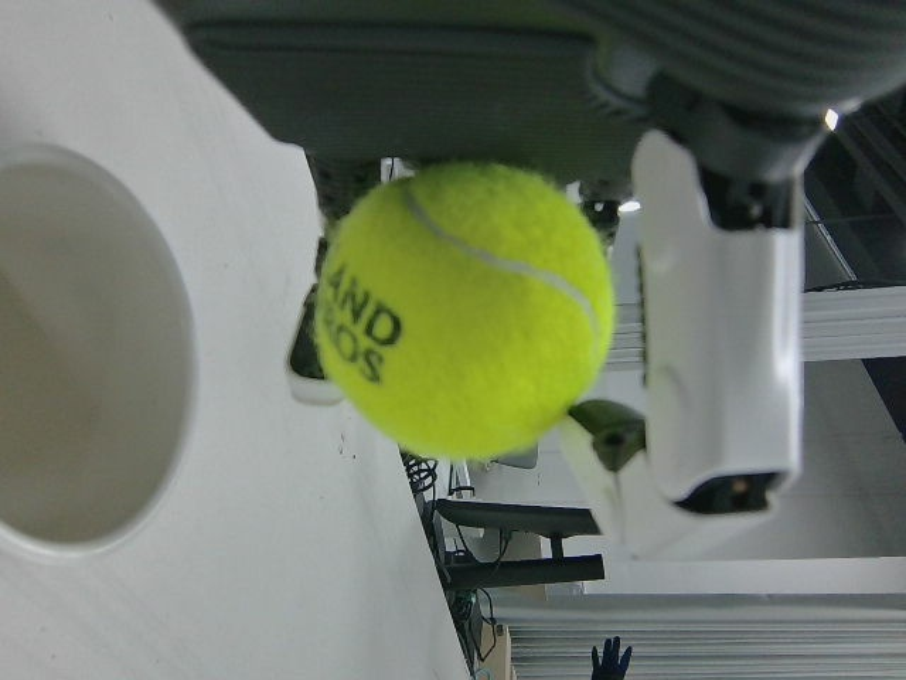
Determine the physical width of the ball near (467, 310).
0.051 metres

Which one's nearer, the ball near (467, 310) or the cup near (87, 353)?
It's the ball.

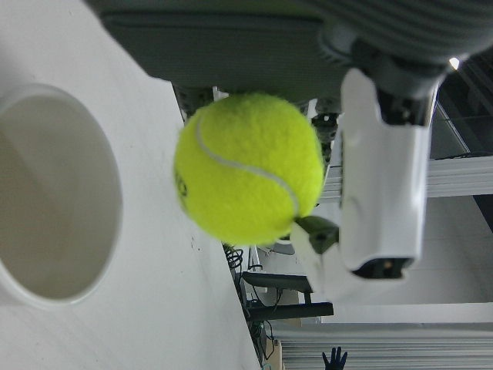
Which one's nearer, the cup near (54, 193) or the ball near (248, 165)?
It's the ball.

